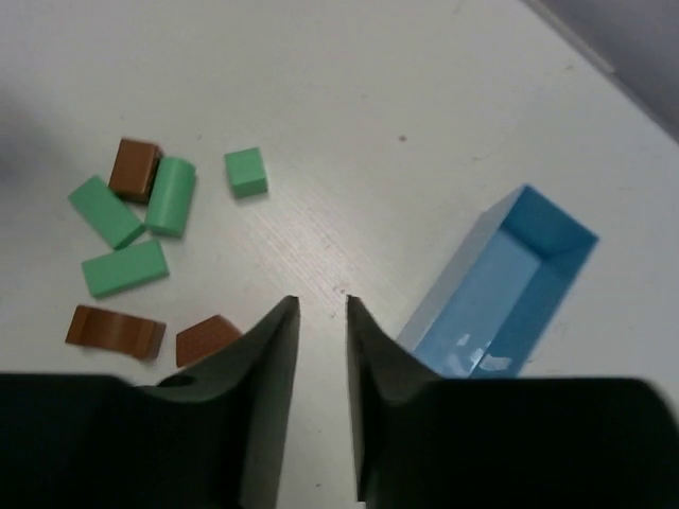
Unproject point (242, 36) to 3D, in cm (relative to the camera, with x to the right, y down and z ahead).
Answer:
(-9.4, -21.6, 39.8)

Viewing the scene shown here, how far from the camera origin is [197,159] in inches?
14.53

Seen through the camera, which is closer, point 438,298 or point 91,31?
point 438,298

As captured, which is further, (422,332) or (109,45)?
(109,45)

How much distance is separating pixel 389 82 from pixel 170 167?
0.223 m

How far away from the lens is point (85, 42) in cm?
37.8

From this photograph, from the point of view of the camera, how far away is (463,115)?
40.9 centimetres

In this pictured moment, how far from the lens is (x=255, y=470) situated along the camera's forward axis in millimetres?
81

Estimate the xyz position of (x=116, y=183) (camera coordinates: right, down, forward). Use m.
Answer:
(-0.177, -0.061, 0.327)

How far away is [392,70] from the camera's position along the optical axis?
0.410 meters

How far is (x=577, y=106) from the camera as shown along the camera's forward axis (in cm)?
42.7

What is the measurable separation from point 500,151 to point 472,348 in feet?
0.636

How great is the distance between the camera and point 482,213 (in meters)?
0.392

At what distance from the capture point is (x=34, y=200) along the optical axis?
0.346 meters

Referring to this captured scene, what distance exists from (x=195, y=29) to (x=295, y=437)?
1.256ft

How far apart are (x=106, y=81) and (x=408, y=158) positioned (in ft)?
0.938

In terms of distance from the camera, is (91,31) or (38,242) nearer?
(38,242)
